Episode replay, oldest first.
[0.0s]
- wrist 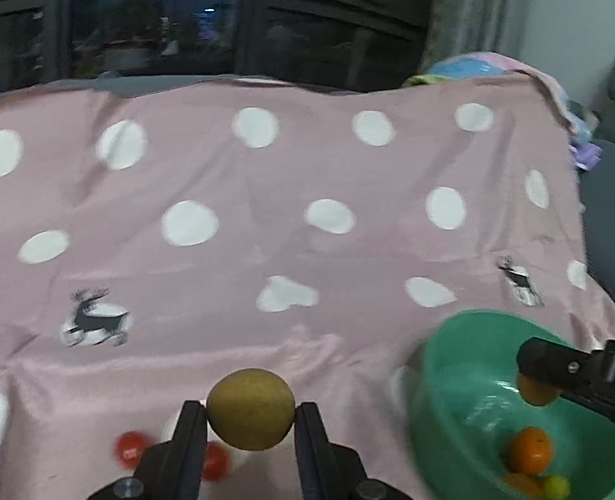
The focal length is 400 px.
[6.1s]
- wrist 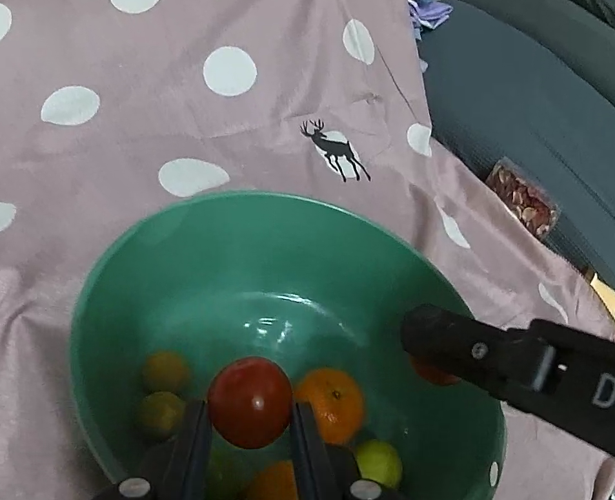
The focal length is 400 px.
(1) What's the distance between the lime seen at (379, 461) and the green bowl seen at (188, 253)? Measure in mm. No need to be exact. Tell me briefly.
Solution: Best guess: 154 millimetres.
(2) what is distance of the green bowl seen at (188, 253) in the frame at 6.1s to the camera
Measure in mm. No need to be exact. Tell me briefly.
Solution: 221 millimetres or so.
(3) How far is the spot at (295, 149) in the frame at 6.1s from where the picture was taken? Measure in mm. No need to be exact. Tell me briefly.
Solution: I'd say 460 millimetres.
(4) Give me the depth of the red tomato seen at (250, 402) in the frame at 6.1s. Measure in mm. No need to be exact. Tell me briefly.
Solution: Roughly 107 millimetres.
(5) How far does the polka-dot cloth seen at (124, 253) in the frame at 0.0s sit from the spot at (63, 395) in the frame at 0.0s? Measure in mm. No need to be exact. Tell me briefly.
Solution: Around 219 millimetres, point to point.
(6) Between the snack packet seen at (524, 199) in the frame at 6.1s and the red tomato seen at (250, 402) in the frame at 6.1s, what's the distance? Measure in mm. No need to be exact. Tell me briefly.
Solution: The distance is about 547 millimetres.
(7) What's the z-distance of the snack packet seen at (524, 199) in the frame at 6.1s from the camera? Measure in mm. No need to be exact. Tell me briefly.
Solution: I'd say 519 millimetres.
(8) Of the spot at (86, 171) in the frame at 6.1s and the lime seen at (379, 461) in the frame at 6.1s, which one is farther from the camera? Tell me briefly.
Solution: The spot at (86, 171) in the frame at 6.1s is more distant.
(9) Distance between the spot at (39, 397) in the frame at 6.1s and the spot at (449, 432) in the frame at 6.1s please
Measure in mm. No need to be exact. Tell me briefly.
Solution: I get 211 millimetres.
